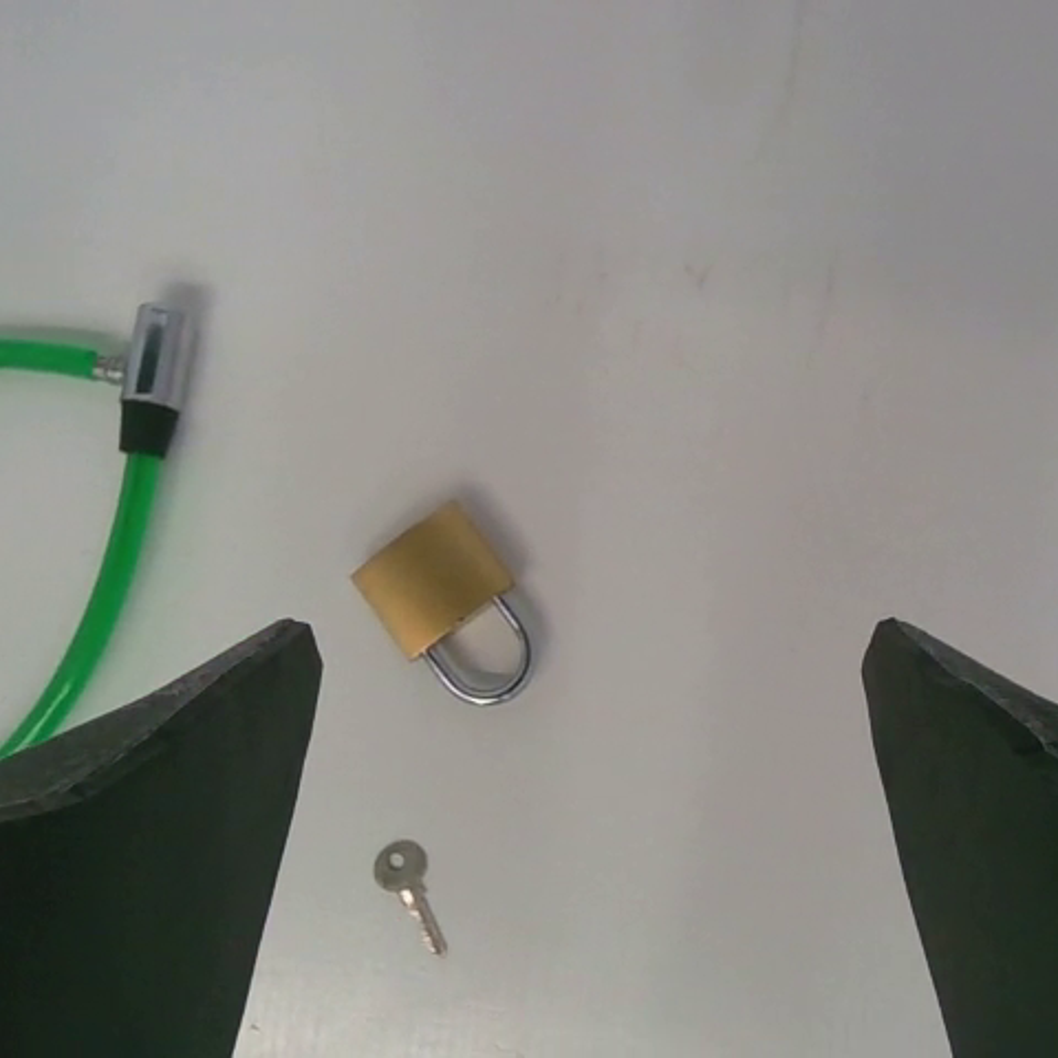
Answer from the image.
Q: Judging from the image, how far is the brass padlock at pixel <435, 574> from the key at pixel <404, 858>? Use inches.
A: From the brass padlock at pixel <435, 574> to the key at pixel <404, 858> it is 4 inches.
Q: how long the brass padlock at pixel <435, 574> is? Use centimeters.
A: Tip to tip, the brass padlock at pixel <435, 574> measures about 7 centimeters.
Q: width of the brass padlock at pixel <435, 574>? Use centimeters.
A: The brass padlock at pixel <435, 574> measures 5 centimeters across.
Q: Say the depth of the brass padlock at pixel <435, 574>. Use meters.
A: Relative to the camera, the brass padlock at pixel <435, 574> sits at a depth of 0.35 meters.
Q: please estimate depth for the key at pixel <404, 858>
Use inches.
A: The range from the camera to the key at pixel <404, 858> is 14 inches.
